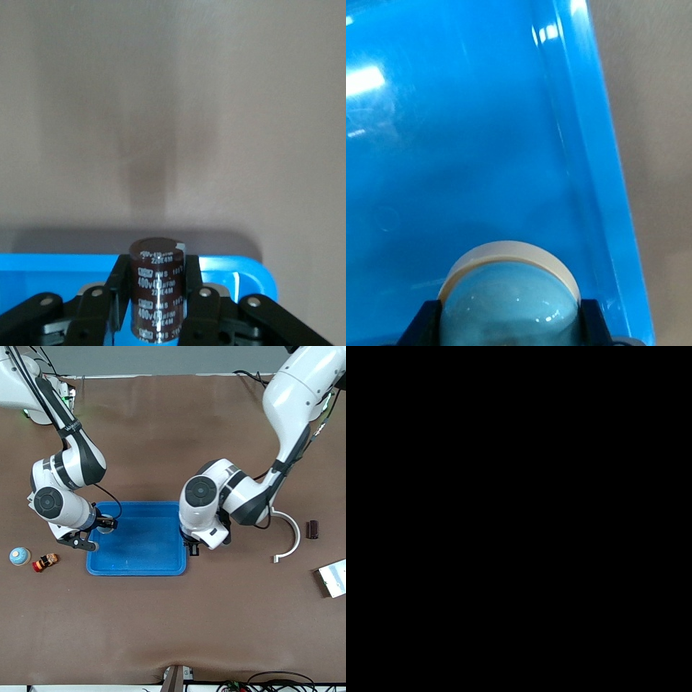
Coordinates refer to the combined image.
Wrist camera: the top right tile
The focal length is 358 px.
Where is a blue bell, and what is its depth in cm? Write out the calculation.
Location: (506, 344)
Opposite edges: (439, 324), (579, 321)
Apparent size = sqrt((579 - 439)^2 + (324 - 321)^2) = 140 px
True size ≈ 5.4 cm
Distance = focal length * true size / apparent size = 358 * 5.4 / 140 = 13.8 cm
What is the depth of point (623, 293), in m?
0.189
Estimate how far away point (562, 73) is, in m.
0.165
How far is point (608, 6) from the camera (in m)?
0.172
